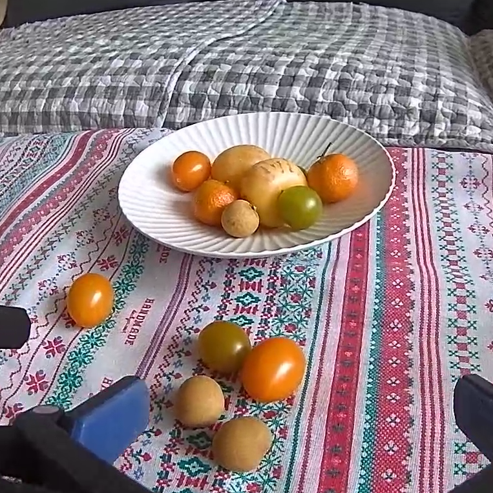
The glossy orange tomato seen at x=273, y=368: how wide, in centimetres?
Somewhere near 3.3 centimetres.
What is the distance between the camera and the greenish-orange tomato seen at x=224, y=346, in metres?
Roughly 0.261 metres.
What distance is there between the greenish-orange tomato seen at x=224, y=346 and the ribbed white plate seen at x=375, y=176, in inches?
Around 7.2 inches.
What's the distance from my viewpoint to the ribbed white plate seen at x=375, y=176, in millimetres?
The depth is 364 millimetres.
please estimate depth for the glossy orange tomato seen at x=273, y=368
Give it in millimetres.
The depth is 245 millimetres.
